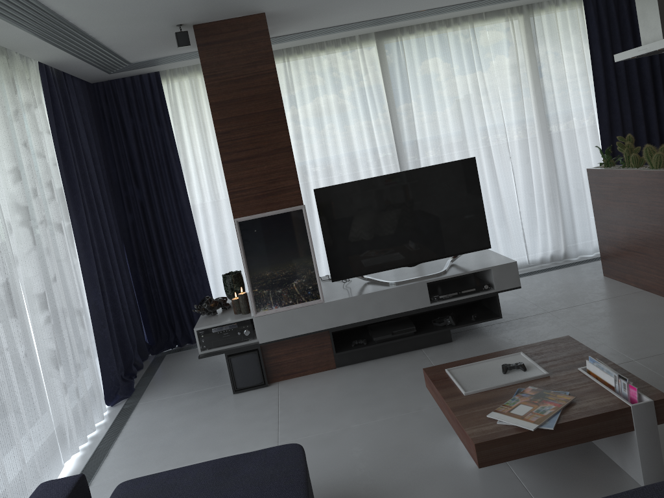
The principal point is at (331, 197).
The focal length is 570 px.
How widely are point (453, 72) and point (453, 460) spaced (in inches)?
149

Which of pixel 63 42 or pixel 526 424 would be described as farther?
pixel 63 42

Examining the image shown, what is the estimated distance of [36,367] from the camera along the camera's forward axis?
3248 mm

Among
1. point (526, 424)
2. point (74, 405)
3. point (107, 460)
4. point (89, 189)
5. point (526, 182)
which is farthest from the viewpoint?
point (526, 182)

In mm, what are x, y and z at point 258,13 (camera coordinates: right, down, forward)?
(-503, -1257, 3913)

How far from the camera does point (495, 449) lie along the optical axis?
219 centimetres

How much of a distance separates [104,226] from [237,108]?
5.63 feet

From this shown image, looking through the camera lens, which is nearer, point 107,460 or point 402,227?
point 107,460

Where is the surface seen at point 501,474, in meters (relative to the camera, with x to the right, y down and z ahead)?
(0.75, 1.22, 2.52)

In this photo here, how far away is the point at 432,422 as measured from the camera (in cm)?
309

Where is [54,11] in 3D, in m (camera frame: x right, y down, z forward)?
(-1.49, -1.00, 3.06)

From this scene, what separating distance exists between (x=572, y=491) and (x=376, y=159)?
11.8ft

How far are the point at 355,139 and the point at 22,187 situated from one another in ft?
9.98

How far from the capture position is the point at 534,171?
5.71 metres

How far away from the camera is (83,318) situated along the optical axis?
13.3ft

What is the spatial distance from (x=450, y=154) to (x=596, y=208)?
140 cm

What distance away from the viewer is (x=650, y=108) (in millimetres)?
5672

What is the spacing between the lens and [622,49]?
561 centimetres

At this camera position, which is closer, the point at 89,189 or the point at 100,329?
the point at 100,329

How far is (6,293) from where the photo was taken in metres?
3.03

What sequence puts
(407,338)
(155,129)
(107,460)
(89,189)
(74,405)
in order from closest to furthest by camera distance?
(107,460), (74,405), (407,338), (89,189), (155,129)

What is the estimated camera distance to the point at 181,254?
17.7 feet

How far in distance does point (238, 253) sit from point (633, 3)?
4556mm
